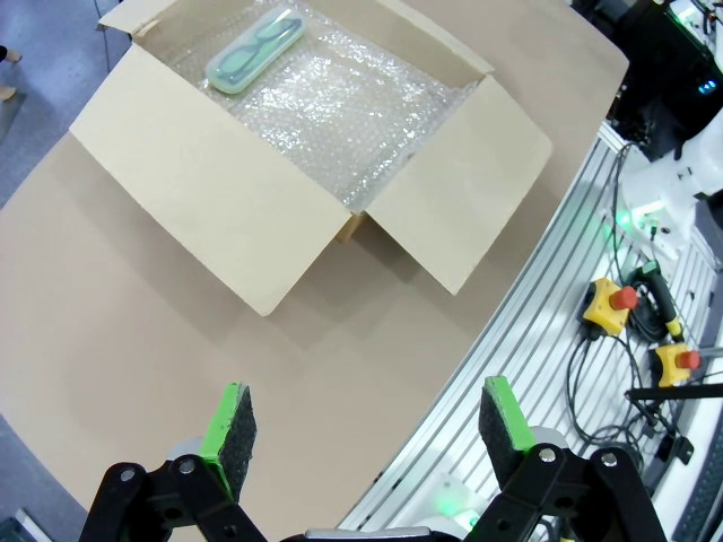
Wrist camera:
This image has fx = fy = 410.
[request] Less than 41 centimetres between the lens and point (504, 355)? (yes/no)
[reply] no
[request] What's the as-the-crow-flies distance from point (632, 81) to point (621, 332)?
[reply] 171.9 centimetres
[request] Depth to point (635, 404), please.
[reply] 63.9 centimetres or so.
